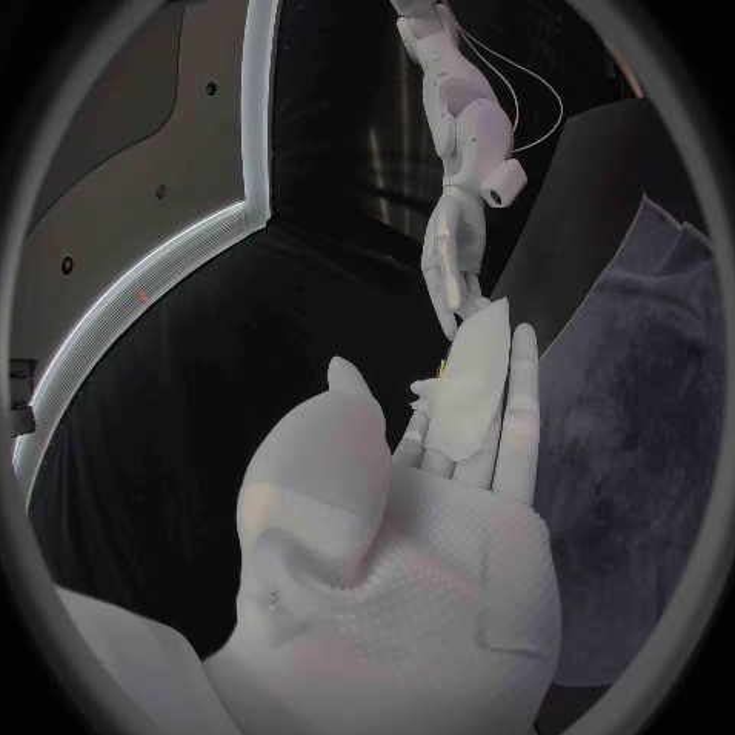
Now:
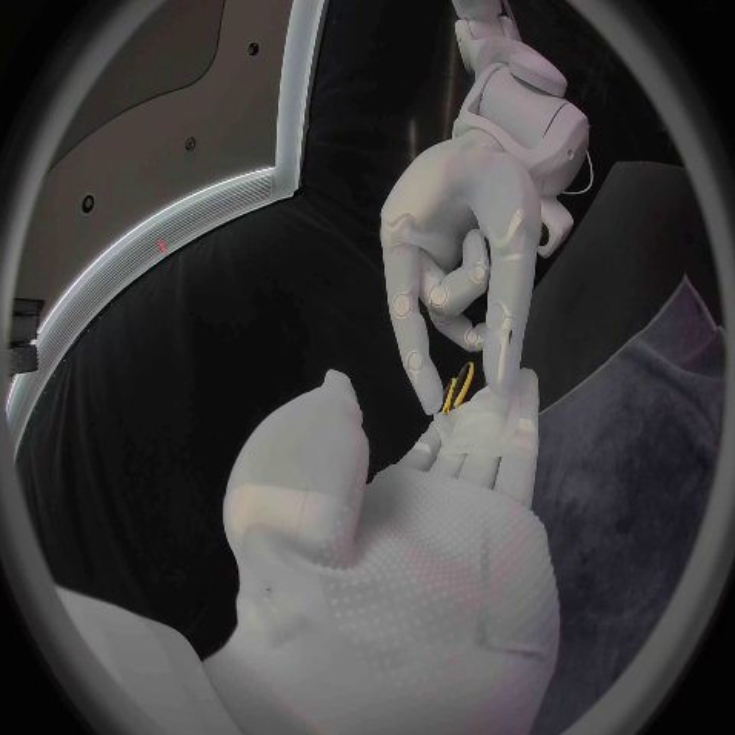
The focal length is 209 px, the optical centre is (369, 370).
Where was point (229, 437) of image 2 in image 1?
[233, 470]
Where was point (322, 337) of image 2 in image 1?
[311, 355]
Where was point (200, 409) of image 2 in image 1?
[200, 449]
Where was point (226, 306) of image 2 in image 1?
[214, 344]
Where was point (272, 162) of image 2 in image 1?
[242, 196]
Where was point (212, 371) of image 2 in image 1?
[208, 409]
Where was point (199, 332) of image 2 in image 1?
[190, 374]
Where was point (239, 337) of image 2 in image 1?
[230, 371]
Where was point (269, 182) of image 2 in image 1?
[241, 216]
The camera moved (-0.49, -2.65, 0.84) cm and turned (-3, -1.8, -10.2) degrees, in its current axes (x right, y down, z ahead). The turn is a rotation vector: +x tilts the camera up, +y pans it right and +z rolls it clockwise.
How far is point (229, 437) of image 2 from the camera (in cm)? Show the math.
Same point in image 1: (233, 470)
Lens distortion: too large to triangulate
Estimated depth ≈ 61.8 cm
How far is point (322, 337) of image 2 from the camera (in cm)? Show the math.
Same point in image 1: (311, 355)
Lens distortion: small
Without the rotation = (311, 355) rotated by (3, 1.8, 10.2) degrees = (322, 335)
Parallax in y = 335 - 337 = -2 px, too small to triangulate
Estimated depth ≈ 86.4 cm
